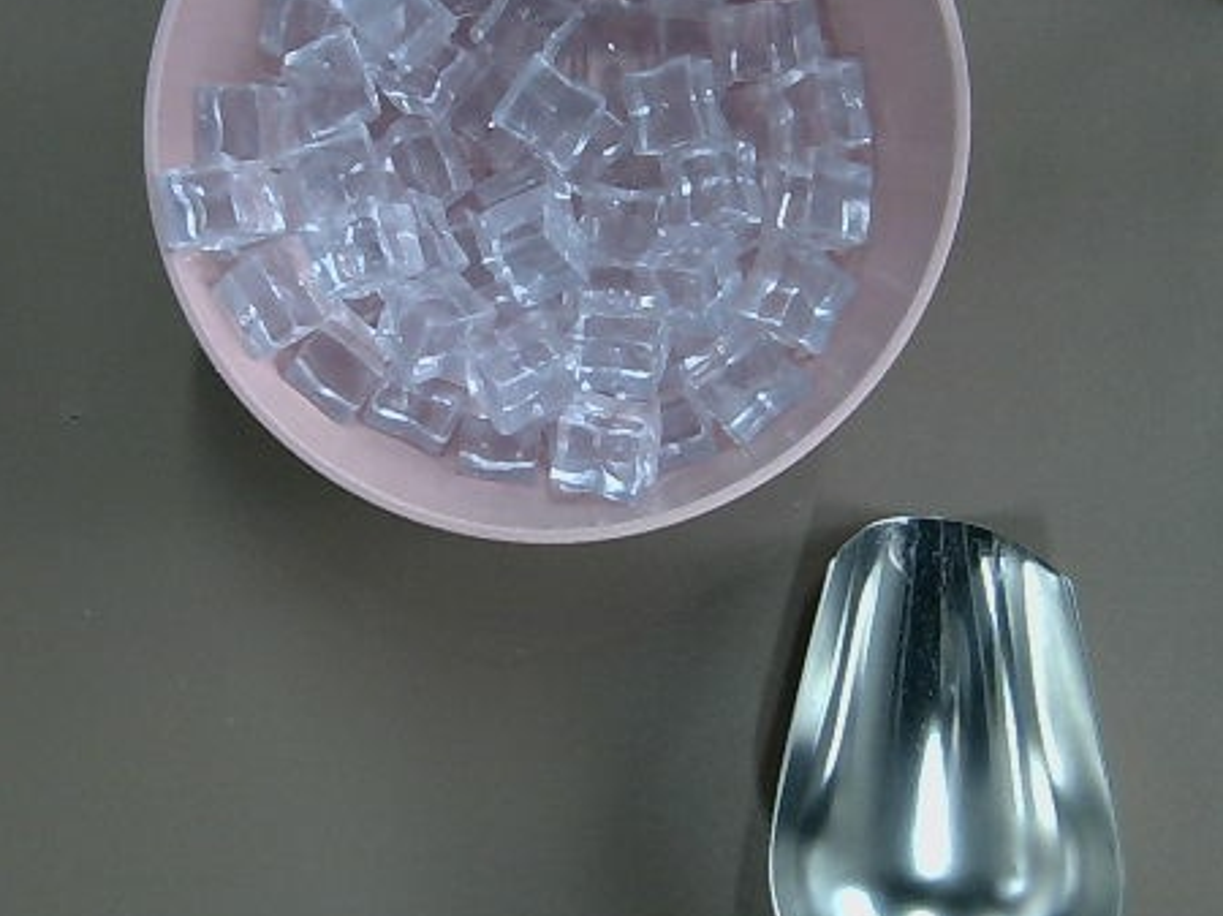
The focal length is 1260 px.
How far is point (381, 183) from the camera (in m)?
0.332
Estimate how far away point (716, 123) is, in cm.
35.3
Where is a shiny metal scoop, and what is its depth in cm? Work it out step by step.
Location: (944, 819)
Opposite edges: (781, 790), (1107, 790)
Size in pixels = 1107 − 781 = 326 px
Actual size ≈ 9.2 cm
Depth = focal length × actual size / size in pixels = 1260 × 9.2 / 326 = 35.6 cm
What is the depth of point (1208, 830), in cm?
38.3
